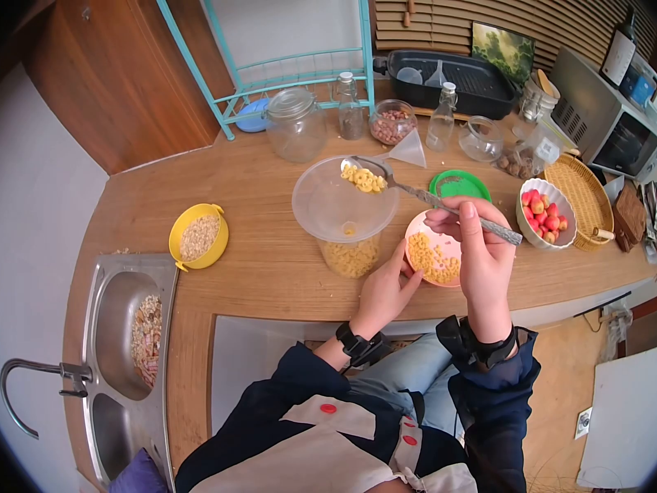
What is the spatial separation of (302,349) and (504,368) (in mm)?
298

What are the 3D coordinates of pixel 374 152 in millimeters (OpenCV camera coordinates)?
(102, -211, 530)

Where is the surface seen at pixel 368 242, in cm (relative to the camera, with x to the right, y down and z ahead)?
(6.4, -0.7, 40.5)

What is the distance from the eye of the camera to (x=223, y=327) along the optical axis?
55.3 centimetres

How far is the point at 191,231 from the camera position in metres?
0.464

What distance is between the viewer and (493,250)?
0.597ft

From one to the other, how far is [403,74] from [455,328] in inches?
21.16

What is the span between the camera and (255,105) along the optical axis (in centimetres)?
55.7

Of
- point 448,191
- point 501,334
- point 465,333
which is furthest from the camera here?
point 448,191

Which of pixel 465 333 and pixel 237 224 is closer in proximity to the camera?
pixel 465 333

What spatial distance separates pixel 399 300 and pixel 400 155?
1.020 feet

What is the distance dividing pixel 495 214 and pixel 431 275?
225mm

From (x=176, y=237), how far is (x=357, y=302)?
1.220ft

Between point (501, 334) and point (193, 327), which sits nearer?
point (501, 334)

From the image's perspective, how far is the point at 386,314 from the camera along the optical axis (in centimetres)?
34.9

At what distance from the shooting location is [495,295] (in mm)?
185

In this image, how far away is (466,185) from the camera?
0.457 meters

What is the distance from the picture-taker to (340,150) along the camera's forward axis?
21.68 inches

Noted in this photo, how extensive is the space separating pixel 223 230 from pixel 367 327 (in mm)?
305

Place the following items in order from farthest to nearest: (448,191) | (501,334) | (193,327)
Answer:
(448,191)
(193,327)
(501,334)

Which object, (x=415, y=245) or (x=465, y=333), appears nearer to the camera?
(x=465, y=333)

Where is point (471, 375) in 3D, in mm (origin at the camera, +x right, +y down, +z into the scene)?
(165, 152, 232)

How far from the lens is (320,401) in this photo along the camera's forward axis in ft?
0.929
